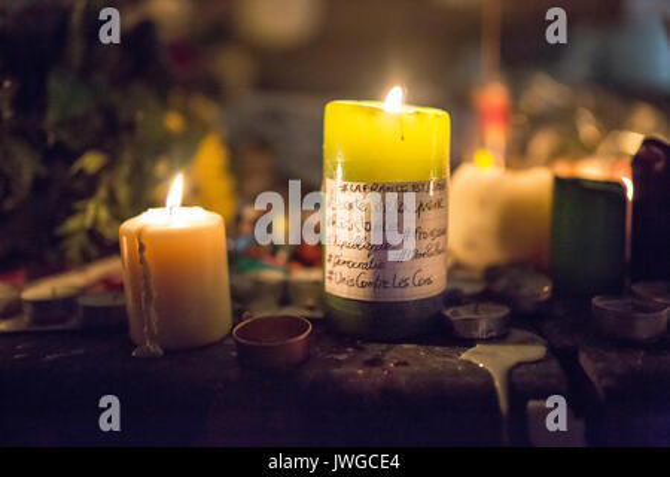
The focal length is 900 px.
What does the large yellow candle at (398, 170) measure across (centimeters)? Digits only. 6.3
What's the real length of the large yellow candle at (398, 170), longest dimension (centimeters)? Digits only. 13.0
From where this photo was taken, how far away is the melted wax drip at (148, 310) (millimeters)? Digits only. 462
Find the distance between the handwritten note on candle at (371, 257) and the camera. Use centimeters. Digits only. 46.7
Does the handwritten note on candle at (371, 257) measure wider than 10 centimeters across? No.
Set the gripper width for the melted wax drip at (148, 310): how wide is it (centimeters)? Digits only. 0.7
